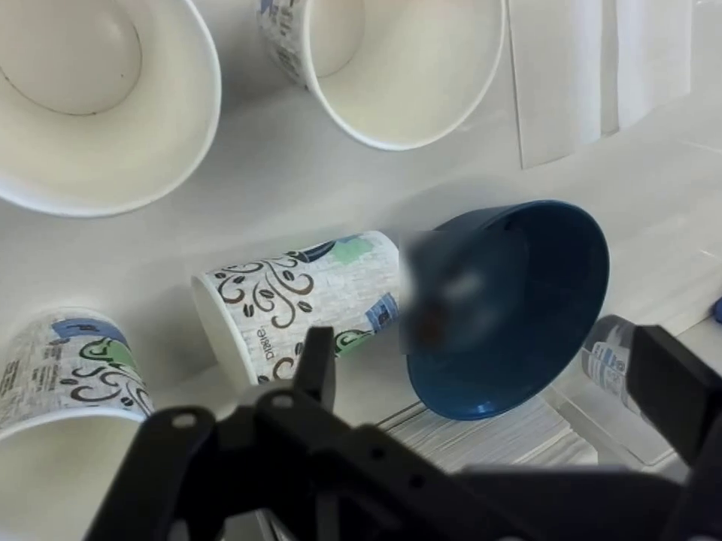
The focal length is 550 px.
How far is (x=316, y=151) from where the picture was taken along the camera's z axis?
1.117 feet

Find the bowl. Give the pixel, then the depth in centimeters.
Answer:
[558, 301], 44.3 centimeters

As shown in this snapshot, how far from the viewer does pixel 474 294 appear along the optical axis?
449 mm

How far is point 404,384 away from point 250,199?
0.709ft

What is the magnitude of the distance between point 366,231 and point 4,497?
0.24 metres

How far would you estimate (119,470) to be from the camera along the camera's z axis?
0.314 feet

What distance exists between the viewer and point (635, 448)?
1.711 feet

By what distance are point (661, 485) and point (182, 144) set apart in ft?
0.61

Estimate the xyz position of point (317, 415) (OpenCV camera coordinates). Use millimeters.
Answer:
(-9, 29, 110)

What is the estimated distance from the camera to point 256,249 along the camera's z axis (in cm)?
35.2

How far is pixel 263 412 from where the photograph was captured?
0.11 m

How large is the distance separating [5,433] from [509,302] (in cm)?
36.6

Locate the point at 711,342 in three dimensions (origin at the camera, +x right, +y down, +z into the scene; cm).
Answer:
(39.3, 8.1, 60.3)

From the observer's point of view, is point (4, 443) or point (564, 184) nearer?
point (4, 443)

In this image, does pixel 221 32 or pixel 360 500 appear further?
pixel 221 32

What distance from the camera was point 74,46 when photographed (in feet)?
0.87

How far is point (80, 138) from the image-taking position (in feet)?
0.83

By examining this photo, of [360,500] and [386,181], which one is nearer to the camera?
[360,500]
